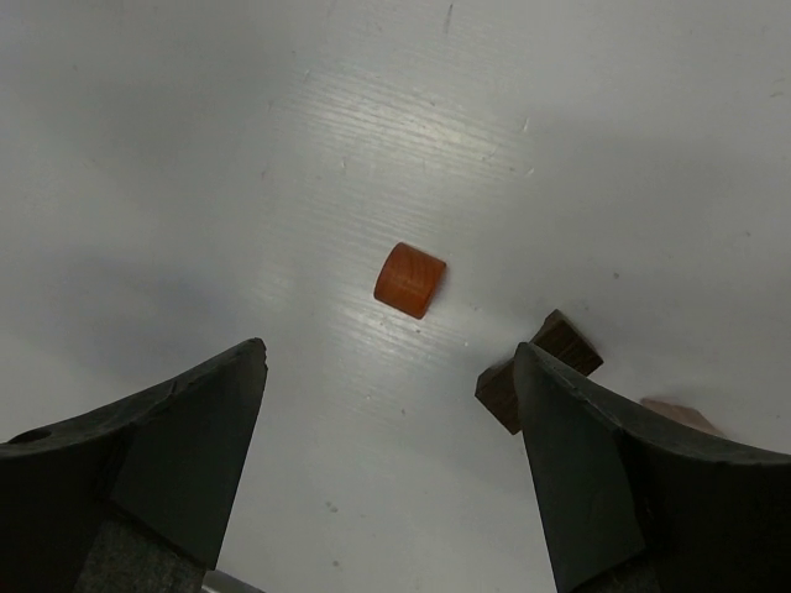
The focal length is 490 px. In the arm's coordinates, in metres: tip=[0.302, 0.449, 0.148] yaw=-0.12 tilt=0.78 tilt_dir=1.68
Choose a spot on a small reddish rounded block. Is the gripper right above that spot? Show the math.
Small reddish rounded block: pixel (410, 277)
Going straight down, the gripper lands at: (450, 298)
Error right in the image ≈ -0.019 m
Error up in the image ≈ 0.013 m
Image right, in the arm's axes = (cos(yaw), sin(yaw)) = (cos(-0.12), sin(-0.12)) = (0.993, -0.120)
Image up, in the arm's axes = (-sin(yaw), cos(yaw)) = (0.120, 0.993)
Move = error right · image right + error up · image up = -0.019 · (0.993, -0.120) + 0.013 · (0.120, 0.993) = (-0.017, 0.015) m
Goal = tip + move = (0.302, 0.449) + (-0.017, 0.015) = (0.285, 0.464) m
Length of the move = √((-0.017)² + 0.015²) = 0.023 m
Lined up (within 0.02 m)? 0.023 ≥ 0.02, so no
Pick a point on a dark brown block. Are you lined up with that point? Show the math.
Dark brown block: pixel (559, 339)
Going straight down, the gripper lands at: (450, 298)
Error right in the image ≈ 0.058 m
Error up in the image ≈ -0.015 m
Image right, in the arm's axes = (cos(yaw), sin(yaw)) = (cos(-0.12), sin(-0.12)) = (0.993, -0.120)
Image up, in the arm's axes = (-sin(yaw), cos(yaw)) = (0.120, 0.993)
Move = error right · image right + error up · image up = 0.058 · (0.993, -0.120) + (-0.015) · (0.120, 0.993) = (0.056, -0.022) m
Goal = tip + move = (0.302, 0.449) + (0.056, -0.022) = (0.358, 0.427) m
Length of the move = √(0.056² + (-0.022)²) = 0.060 m
Lined up (within 0.02 m)? 0.060 ≥ 0.02, so no
